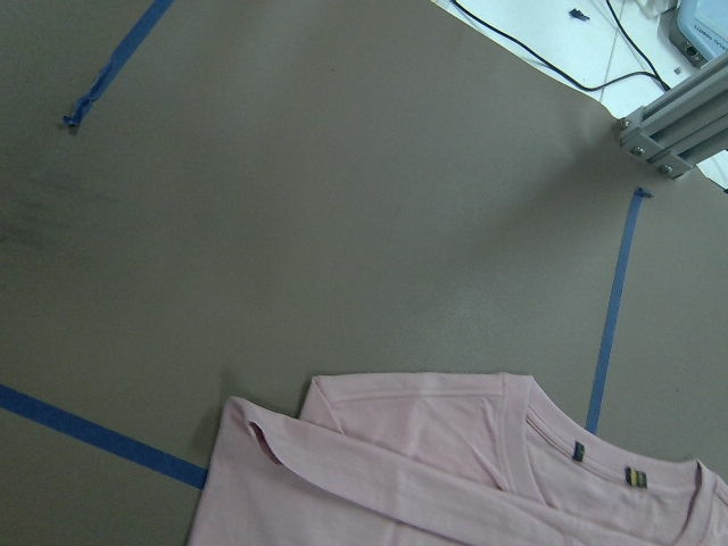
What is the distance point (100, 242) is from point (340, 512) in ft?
0.677

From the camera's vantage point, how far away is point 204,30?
0.364m

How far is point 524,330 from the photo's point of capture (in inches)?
15.08

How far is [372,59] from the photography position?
0.407 metres

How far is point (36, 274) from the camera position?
28.6 cm

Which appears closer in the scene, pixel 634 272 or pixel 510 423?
pixel 510 423

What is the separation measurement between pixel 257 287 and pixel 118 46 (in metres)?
0.181

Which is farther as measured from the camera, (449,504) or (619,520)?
(619,520)

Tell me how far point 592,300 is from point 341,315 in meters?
0.206

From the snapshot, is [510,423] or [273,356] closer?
[273,356]

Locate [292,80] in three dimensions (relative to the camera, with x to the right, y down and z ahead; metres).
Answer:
(-0.051, -0.140, 0.377)

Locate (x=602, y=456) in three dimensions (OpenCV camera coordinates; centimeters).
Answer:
(16.8, 12.8, 37.4)

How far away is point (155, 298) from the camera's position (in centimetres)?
30.3

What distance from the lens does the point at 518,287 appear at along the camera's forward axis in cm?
39.2

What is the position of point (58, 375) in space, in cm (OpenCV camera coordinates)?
(-16.0, 5.2, 27.6)

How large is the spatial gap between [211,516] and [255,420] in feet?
0.177

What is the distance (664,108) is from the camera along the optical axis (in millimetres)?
430

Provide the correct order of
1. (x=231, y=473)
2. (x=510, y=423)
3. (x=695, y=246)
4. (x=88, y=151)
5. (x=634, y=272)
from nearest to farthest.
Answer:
(x=231, y=473) < (x=88, y=151) < (x=510, y=423) < (x=634, y=272) < (x=695, y=246)

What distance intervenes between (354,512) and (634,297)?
28.2 cm

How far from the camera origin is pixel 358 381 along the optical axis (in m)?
0.329

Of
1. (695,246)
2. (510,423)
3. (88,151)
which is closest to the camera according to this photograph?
(88,151)

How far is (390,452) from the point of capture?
0.322m

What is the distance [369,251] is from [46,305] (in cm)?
19.2
